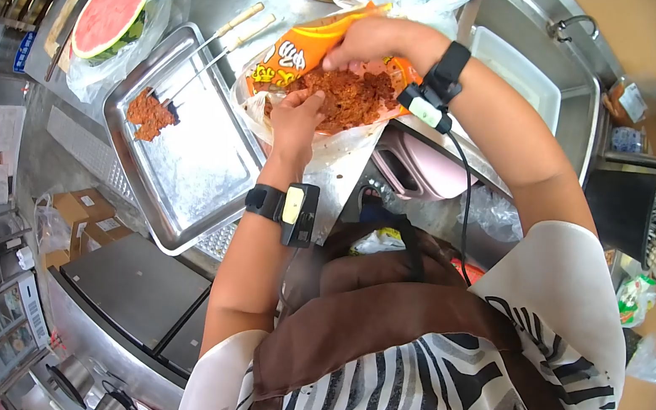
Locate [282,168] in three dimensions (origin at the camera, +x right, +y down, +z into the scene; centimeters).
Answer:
(-5.3, -4.3, 29.9)

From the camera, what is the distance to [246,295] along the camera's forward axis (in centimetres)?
25.5

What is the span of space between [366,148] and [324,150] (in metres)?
0.083

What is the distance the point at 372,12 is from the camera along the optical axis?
0.714ft

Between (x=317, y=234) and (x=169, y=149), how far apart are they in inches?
13.69

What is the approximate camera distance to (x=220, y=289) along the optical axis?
0.259 meters

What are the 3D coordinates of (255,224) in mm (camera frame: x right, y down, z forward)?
(-82, 23, 287)

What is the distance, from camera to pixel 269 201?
29.1 cm

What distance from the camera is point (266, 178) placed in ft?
0.987

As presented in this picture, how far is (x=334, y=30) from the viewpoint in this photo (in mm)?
249

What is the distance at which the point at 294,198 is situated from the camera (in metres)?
0.276

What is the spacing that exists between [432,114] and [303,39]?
18.9 cm

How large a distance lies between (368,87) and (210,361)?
17.69 inches

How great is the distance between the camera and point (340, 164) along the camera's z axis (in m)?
0.449

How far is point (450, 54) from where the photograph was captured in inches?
7.71

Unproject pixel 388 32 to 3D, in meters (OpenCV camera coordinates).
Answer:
(0.060, -0.171, 0.211)
